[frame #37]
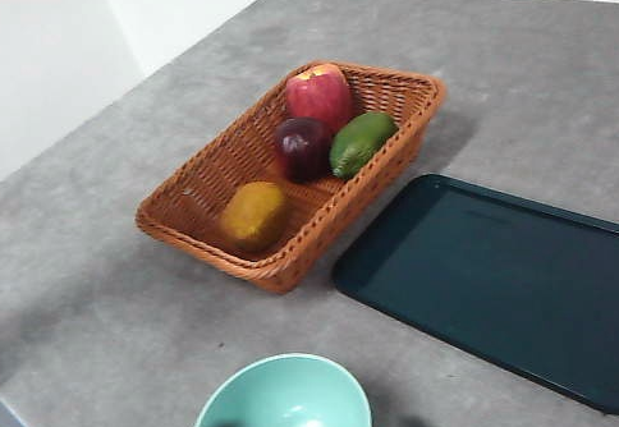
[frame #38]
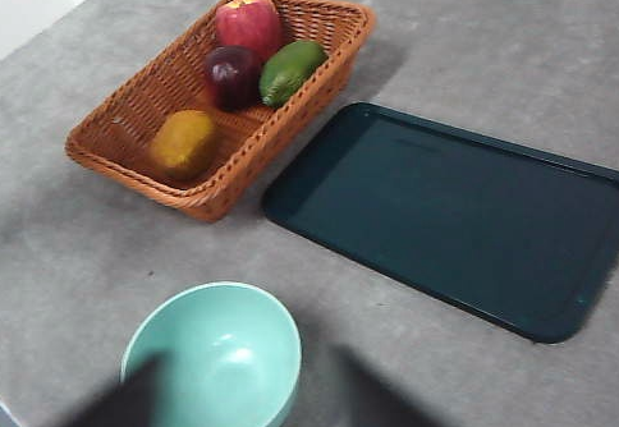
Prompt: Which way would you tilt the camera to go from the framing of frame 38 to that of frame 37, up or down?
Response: up

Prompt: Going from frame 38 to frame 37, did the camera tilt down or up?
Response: up

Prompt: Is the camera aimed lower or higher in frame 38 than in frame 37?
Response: lower

